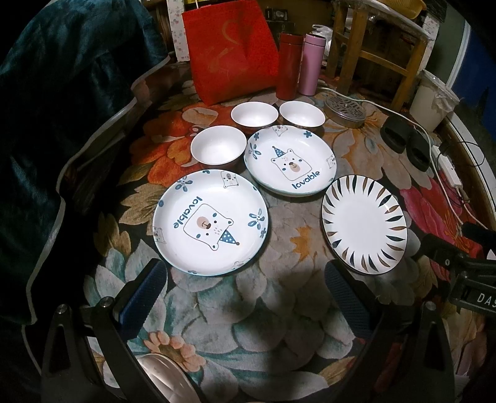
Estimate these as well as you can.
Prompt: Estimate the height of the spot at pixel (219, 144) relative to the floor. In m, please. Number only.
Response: 0.021

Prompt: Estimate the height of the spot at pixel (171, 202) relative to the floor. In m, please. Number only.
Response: 0.019

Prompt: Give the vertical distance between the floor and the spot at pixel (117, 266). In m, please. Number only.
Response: 0.000

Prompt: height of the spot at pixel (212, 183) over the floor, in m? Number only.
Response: 0.017

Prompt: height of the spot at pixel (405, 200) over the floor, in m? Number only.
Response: 0.000

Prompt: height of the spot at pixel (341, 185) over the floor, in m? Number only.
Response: 0.019

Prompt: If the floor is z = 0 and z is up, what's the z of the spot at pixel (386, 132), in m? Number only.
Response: 0.019

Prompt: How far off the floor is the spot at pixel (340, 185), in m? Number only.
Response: 0.020

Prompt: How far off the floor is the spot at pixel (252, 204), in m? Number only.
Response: 0.018

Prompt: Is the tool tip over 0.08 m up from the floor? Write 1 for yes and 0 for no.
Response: 1

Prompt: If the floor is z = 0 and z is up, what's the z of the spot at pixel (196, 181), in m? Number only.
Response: 0.023

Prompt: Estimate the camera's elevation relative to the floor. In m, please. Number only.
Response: 0.298

